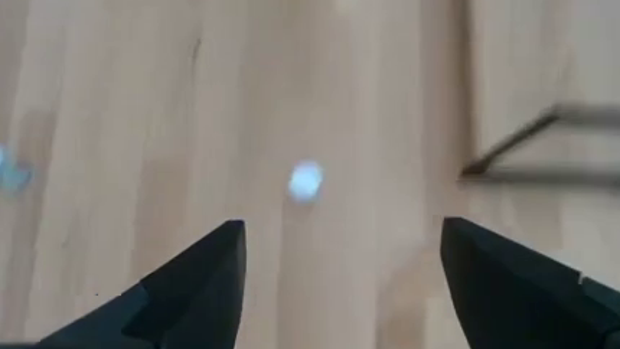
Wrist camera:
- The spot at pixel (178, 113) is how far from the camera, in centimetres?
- 47.9 cm
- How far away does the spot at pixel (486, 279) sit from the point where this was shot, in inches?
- 3.4 in
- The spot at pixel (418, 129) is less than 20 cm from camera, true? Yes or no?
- no
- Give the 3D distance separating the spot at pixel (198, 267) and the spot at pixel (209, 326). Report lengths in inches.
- 0.4 in
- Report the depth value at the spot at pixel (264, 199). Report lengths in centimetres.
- 46.5 cm
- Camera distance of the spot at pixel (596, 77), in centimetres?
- 44.8 cm
